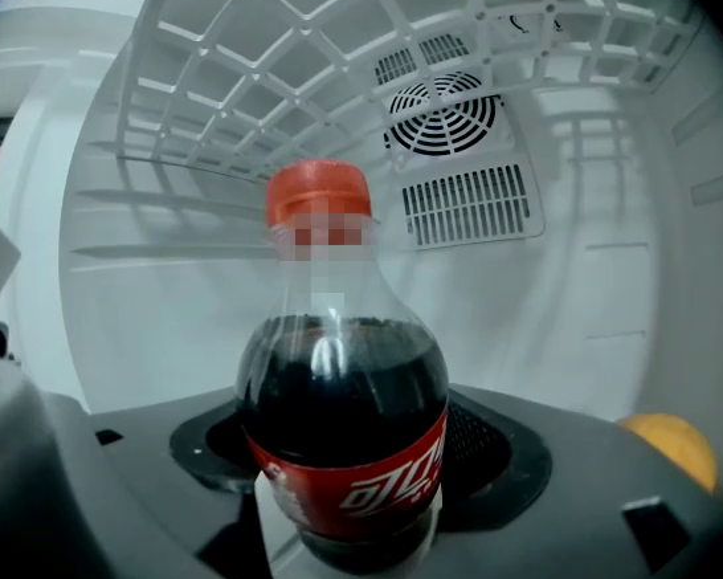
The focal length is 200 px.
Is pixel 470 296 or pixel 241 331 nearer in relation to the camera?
pixel 470 296

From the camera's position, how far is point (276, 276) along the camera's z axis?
0.197 metres

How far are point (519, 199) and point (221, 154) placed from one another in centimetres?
22.3

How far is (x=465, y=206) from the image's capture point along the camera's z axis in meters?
0.128

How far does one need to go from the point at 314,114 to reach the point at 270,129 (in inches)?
1.28

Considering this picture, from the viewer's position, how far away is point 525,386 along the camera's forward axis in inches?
4.62

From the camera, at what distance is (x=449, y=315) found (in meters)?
0.144

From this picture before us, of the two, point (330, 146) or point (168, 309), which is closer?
point (168, 309)

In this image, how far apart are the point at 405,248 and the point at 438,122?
97mm

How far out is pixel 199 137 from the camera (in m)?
0.092

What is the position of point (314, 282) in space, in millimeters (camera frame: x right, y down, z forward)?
(-20, -3, 83)

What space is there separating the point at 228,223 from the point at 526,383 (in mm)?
275

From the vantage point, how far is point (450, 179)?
12.9cm

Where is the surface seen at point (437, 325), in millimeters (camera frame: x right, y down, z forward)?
(59, 28, 149)

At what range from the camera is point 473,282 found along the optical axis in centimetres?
13.3

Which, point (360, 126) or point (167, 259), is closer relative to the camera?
point (167, 259)

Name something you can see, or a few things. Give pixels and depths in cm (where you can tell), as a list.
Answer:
- white wire shelf (323, 40)
- cola bottle (342, 412)
- orange fruit (674, 445)
- fan vent (445, 114): 10.7 cm

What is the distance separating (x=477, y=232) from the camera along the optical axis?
0.127 metres
